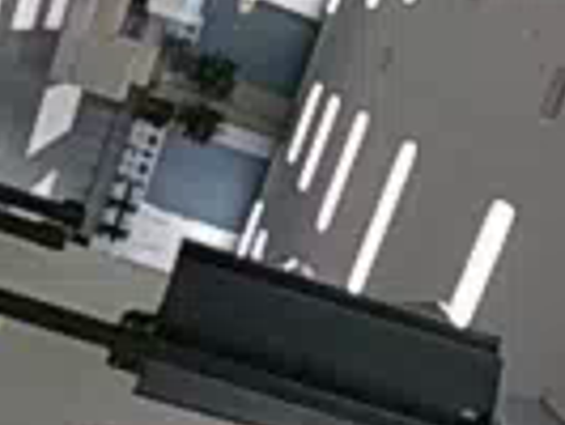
What's the depth to the surface at (265, 121)? (Unit: m) Tell me briefly.
The surface at (265, 121) is at a depth of 11.00m.
What's the depth to the surface at (197, 184)? (Unit: m) Tell me briefly.
The surface at (197, 184) is at a depth of 10.93m.
What's the depth to the surface at (431, 163)? (Unit: m) Tell me briefly.
The surface at (431, 163) is at a depth of 6.00m.
What's the depth to the surface at (201, 112)? (Unit: m) Tell me briefly.
The surface at (201, 112) is at a depth of 10.51m.
What's the depth to the surface at (303, 388)? (Unit: m) Tell me briefly.
The surface at (303, 388) is at a depth of 1.75m.
What's the depth to the surface at (112, 206)? (Unit: m) Tell me briefly.
The surface at (112, 206) is at a depth of 10.34m.
Please report the distance between the lens and the surface at (10, 150). (Unit: m) Tell me briefly.
From the lens, the surface at (10, 150) is about 5.97m away.
